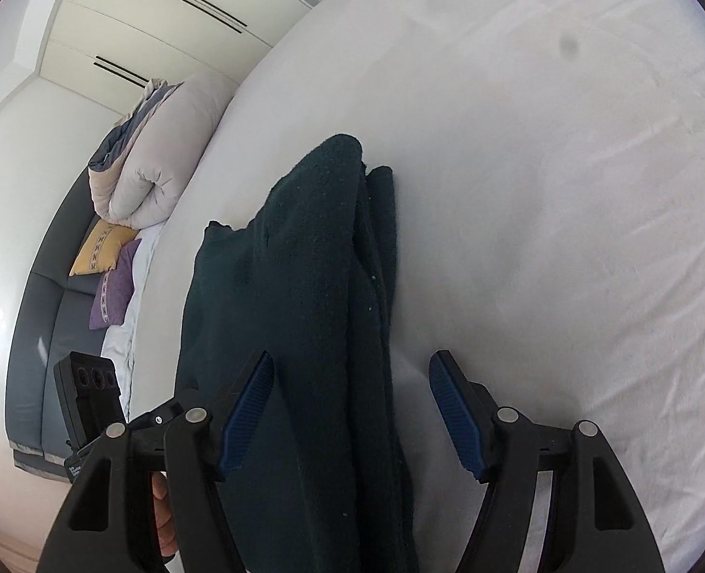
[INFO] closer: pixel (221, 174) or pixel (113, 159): Pixel (221, 174).
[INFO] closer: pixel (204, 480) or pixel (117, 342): Pixel (204, 480).
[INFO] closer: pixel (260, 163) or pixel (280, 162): Pixel (280, 162).
